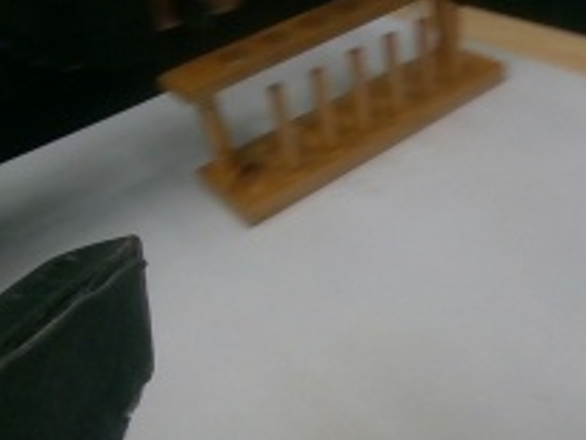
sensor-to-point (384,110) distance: 0.439 m
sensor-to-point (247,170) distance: 0.418 m
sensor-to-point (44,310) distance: 0.072 m
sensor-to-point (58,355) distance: 0.071 m
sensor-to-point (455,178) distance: 0.389 m
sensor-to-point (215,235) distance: 0.394 m
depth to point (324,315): 0.323 m
